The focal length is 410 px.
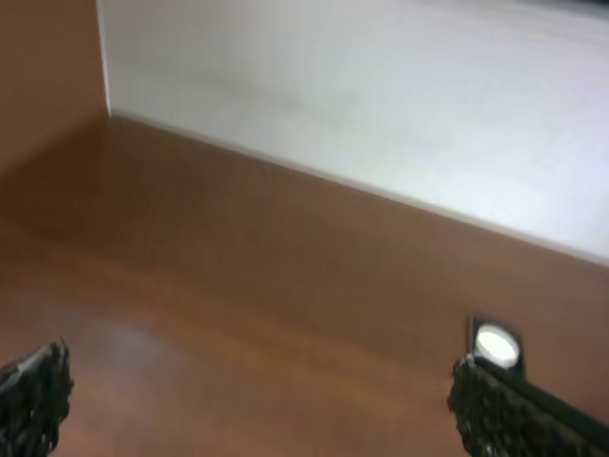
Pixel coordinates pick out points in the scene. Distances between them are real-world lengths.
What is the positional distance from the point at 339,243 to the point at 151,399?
389 millimetres

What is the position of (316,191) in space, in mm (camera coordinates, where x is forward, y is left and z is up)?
(812, -22, 73)

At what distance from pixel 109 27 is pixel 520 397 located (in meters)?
0.931

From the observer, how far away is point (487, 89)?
0.730 meters

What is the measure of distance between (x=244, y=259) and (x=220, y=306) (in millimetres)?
100

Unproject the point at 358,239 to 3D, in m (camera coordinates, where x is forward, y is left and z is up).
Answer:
(0.720, -0.091, -0.019)

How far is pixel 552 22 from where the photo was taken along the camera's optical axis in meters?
0.660

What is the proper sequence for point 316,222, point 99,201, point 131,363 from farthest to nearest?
point 316,222
point 99,201
point 131,363

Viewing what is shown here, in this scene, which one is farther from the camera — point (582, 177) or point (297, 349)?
point (582, 177)

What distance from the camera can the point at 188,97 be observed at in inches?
33.00

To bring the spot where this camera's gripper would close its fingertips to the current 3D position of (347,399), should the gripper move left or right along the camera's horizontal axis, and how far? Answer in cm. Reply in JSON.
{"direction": "right", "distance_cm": 5.6}

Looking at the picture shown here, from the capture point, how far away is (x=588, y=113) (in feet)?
2.373

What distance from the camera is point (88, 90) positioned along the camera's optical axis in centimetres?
79.1

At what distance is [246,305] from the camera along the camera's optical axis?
541mm

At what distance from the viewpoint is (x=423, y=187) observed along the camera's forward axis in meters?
0.854

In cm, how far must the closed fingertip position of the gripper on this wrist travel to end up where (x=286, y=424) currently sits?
37.3

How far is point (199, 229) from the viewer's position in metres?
0.640

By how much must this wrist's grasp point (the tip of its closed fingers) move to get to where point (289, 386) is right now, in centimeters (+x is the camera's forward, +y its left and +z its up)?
(36.8, 0.8, -14.4)

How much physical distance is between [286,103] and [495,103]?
374 mm

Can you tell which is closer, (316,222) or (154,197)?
(154,197)

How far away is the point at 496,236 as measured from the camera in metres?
0.833

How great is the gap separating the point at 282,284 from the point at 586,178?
1.971 feet

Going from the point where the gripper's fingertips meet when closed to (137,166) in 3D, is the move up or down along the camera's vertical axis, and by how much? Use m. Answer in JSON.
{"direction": "up", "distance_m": 0.147}

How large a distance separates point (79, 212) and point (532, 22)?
0.758 meters

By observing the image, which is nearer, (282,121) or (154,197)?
(154,197)

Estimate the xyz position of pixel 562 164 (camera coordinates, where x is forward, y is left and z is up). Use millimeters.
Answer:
(777, -463, 115)

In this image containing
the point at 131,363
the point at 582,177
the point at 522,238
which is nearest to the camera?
the point at 131,363
